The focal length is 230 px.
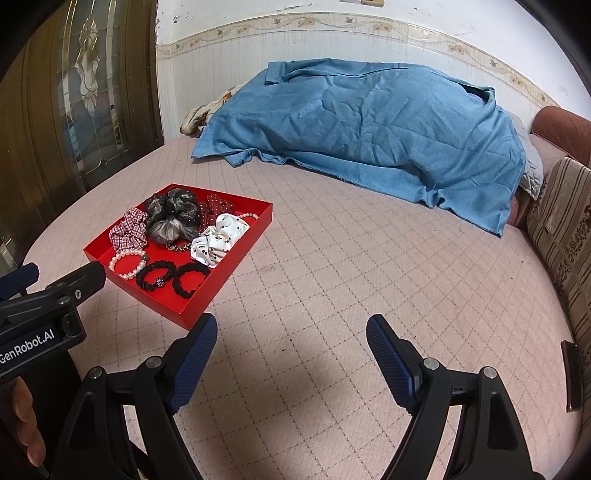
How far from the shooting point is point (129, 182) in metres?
0.511

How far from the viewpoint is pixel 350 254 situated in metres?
0.335

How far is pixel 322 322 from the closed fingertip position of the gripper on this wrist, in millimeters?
129

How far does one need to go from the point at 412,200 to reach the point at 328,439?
0.513 metres

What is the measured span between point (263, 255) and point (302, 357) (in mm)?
159

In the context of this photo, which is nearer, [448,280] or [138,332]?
[138,332]

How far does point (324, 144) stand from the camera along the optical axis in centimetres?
54.3

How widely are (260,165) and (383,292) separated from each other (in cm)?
46.7

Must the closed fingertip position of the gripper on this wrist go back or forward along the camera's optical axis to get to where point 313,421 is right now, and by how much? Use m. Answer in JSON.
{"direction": "forward", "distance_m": 0.033}

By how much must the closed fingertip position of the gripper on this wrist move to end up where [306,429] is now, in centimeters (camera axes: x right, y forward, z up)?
(1.2, 2.7, -11.6)

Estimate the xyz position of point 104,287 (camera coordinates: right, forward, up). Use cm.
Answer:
(-26.9, 24.2, -4.7)

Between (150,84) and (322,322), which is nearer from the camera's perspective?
(322,322)

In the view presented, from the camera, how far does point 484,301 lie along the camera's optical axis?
26.4cm

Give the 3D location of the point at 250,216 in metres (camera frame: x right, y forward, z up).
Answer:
(-0.072, 0.386, 0.067)

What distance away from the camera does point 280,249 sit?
1.095 ft

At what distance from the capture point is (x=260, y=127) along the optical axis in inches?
22.46

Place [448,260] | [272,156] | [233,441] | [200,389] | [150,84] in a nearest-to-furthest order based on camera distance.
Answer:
[233,441] < [200,389] < [448,260] < [272,156] < [150,84]

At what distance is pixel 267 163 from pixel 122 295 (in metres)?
0.501

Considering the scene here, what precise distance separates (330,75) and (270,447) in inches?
36.65

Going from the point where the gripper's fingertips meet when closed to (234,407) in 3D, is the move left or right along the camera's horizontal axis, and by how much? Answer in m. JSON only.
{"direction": "left", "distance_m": 0.053}

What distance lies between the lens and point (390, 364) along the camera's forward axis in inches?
3.13

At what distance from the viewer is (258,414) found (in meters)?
0.165

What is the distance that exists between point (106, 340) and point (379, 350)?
0.287 metres

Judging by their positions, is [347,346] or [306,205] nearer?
[347,346]

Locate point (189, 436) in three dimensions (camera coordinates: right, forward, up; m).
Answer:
(-0.092, 0.139, -0.163)

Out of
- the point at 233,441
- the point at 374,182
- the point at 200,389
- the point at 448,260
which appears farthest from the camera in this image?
the point at 374,182

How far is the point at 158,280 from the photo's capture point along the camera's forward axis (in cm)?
25.1
